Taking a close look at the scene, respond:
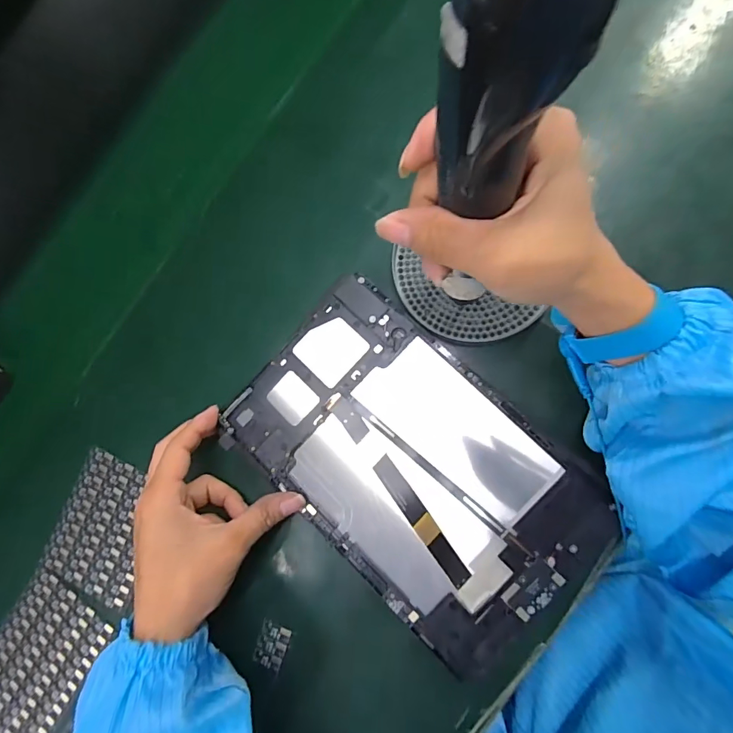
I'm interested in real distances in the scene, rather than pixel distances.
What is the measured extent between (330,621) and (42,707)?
0.757ft

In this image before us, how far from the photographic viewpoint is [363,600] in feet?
1.07

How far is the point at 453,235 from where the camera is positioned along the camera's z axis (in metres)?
0.19

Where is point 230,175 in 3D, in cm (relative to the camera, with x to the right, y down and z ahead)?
(-11.3, -15.9, 37.5)

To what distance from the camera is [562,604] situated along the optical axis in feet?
0.95

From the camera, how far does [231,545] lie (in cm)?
27.9

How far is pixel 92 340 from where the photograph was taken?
362 millimetres

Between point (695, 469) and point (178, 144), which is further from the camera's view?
point (178, 144)

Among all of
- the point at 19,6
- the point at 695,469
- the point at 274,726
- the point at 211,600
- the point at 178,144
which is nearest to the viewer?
the point at 695,469

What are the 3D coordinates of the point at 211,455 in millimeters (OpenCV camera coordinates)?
(-115, 66, 334)

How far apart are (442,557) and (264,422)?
15.1 cm

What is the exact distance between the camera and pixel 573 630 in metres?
0.34

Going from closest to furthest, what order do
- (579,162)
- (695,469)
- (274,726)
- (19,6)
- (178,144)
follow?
(579,162) < (695,469) < (274,726) < (178,144) < (19,6)

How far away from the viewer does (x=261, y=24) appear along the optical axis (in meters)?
0.38

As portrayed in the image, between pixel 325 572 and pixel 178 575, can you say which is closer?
pixel 178 575

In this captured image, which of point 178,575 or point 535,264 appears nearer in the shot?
point 535,264

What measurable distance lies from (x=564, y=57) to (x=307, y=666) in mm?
367

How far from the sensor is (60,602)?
0.35m

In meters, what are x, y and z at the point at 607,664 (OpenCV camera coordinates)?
(0.162, 0.200, 0.304)

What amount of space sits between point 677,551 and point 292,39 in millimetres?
496

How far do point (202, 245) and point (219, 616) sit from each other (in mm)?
278

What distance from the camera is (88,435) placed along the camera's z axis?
0.36m

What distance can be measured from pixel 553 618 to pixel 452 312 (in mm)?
213
